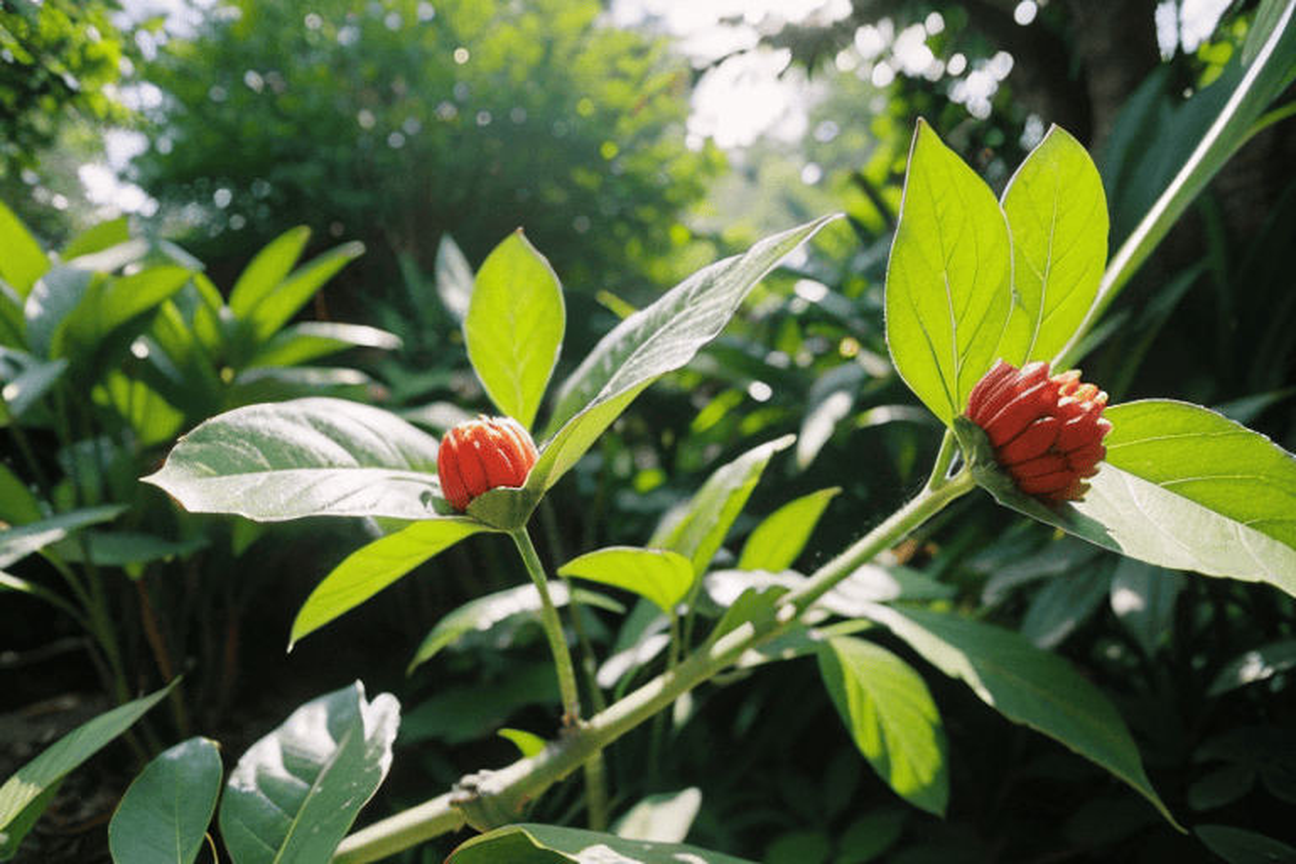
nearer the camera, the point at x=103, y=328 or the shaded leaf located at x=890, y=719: shaded leaf located at x=890, y=719
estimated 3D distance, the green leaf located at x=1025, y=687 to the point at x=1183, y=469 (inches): 4.0
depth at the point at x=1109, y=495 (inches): 7.1
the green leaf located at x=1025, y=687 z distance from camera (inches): 10.0
